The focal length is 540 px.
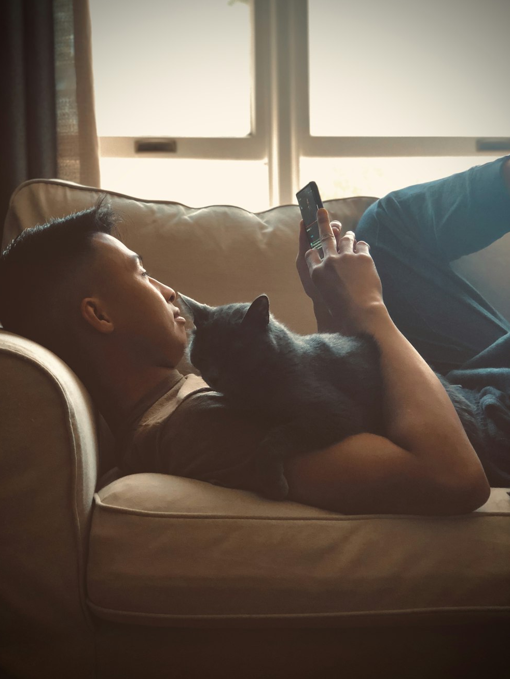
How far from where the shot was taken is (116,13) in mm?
2257

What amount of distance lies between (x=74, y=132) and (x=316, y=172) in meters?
1.05

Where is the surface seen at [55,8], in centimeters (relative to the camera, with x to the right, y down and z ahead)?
(-72, -119, 193)

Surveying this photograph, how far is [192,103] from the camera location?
2304mm

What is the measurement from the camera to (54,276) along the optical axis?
973mm

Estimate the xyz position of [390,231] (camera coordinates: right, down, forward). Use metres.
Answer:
(0.33, -0.26, 1.31)

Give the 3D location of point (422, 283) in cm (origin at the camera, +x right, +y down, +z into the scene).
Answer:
(40, -13, 127)

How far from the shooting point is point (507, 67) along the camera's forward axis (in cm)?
254

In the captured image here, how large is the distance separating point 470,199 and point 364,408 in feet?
2.10

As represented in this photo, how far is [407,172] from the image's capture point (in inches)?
96.8

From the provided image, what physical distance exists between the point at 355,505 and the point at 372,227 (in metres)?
0.78

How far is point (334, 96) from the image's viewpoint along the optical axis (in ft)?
7.91

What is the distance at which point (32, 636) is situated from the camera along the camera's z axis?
73 centimetres

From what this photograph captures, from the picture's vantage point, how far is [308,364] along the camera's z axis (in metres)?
0.87

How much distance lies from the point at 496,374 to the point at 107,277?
29.5 inches

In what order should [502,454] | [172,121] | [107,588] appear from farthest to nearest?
1. [172,121]
2. [502,454]
3. [107,588]

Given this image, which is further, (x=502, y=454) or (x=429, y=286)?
(x=429, y=286)

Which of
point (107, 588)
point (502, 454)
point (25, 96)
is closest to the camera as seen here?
point (107, 588)

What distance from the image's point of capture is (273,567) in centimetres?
73

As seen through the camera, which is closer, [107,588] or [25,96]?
[107,588]

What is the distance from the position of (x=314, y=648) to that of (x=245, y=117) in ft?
7.03

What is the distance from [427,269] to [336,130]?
138 cm

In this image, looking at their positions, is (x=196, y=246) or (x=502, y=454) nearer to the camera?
(x=502, y=454)
